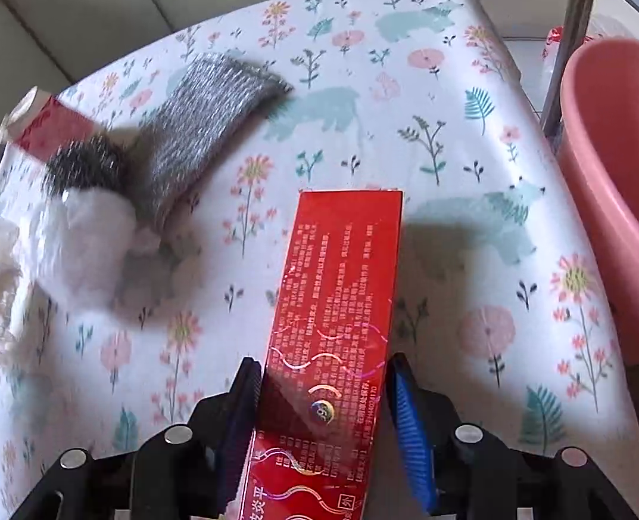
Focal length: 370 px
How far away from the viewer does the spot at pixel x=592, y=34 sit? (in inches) about 20.7 in
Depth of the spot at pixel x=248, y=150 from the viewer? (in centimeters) about 20.0 cm
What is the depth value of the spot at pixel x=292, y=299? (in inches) about 4.9 in
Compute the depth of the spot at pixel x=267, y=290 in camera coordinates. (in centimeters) about 16.0 cm
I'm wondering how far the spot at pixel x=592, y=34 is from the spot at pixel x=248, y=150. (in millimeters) about 849 mm
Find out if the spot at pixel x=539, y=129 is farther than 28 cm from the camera no
